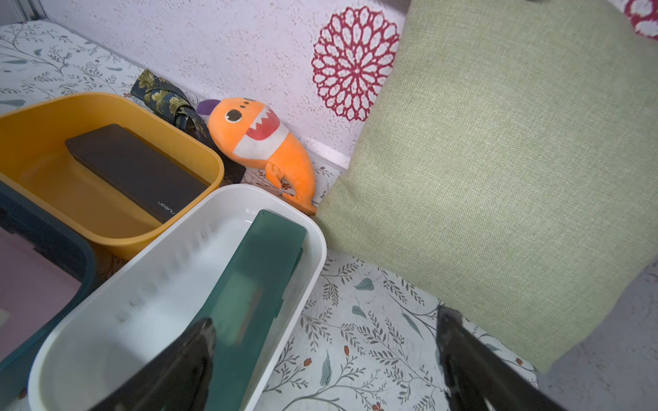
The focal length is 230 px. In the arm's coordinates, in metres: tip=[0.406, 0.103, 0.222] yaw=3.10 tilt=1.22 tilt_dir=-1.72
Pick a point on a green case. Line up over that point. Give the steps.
Green case: at (245, 298)
Where the gripper would land: (272, 389)
Offset right in the picture ≈ -0.045 m
Offset up in the picture ≈ 0.066 m
Picture right, in the arm's axes = (cos(yaw), sin(yaw)) = (cos(3.10), sin(3.10)) = (-0.999, 0.042)
Picture up, in the arm's axes = (-sin(yaw), cos(yaw)) = (-0.042, -0.999)
Move = offset right × picture right + offset up × picture up = -0.045 × (-0.999, 0.042) + 0.066 × (-0.042, -0.999) = (0.042, -0.068) m
New position = tip + move = (0.406, 0.103) + (0.042, -0.068) = (0.448, 0.035) m
Distance to move = √(0.042² + (-0.068)²) = 0.080 m
Lined up before moving (within 0.02 m)? 0.080 ≥ 0.02, so no
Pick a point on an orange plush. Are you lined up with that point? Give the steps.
Orange plush: at (250, 134)
Where the gripper would land: (272, 389)
Offset right in the picture ≈ -0.091 m
Offset up in the picture ≈ 0.284 m
Picture right, in the arm's axes = (cos(yaw), sin(yaw)) = (cos(3.10), sin(3.10)) = (-0.999, 0.042)
Picture up, in the arm's axes = (-sin(yaw), cos(yaw)) = (-0.042, -0.999)
Move = offset right × picture right + offset up × picture up = -0.091 × (-0.999, 0.042) + 0.284 × (-0.042, -0.999) = (0.079, -0.288) m
New position = tip + move = (0.406, 0.103) + (0.079, -0.288) = (0.485, -0.185) m
Distance to move = √(0.079² + (-0.288)²) = 0.299 m
Lined up (within 0.02 m)? 0.299 ≥ 0.02, so no
